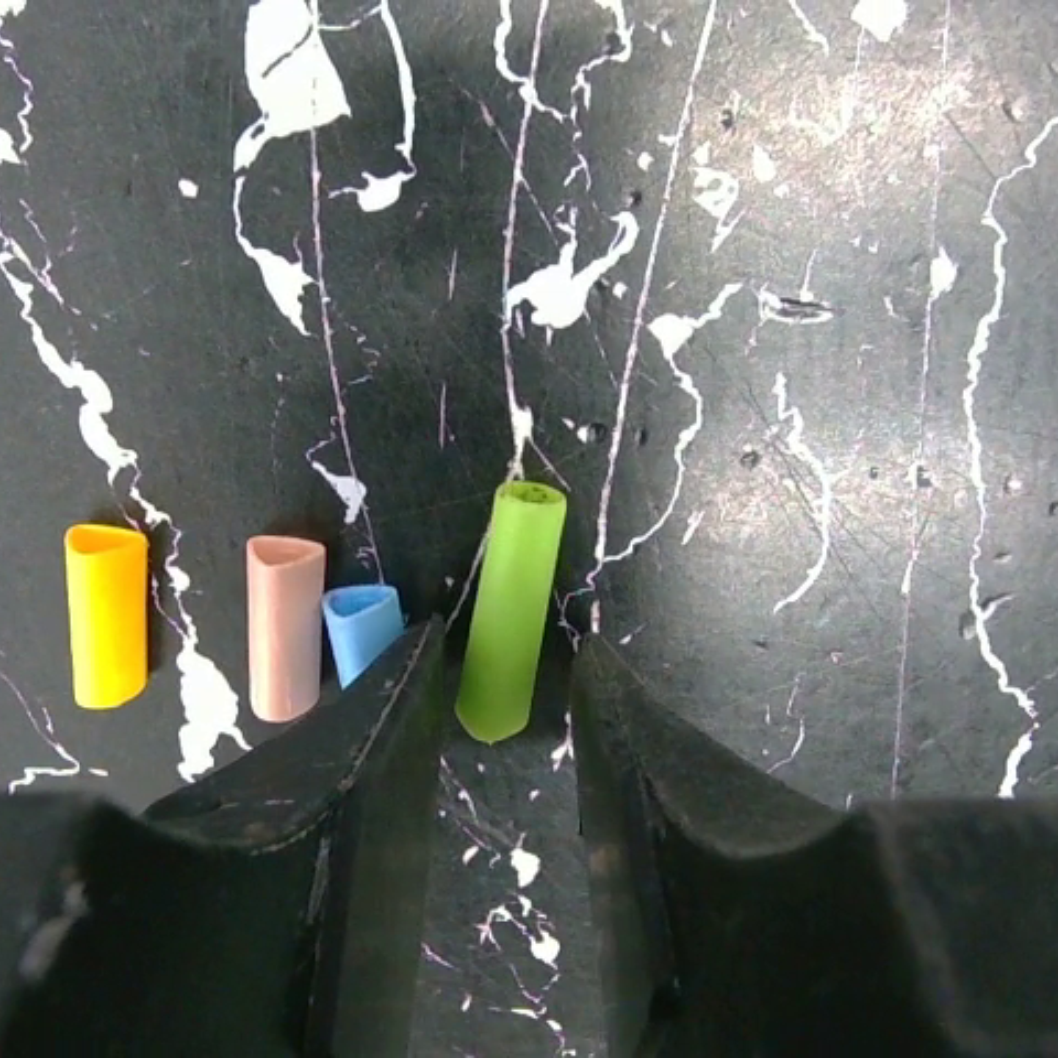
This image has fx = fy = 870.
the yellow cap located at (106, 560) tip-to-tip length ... 32 mm
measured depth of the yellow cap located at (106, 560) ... 140 mm
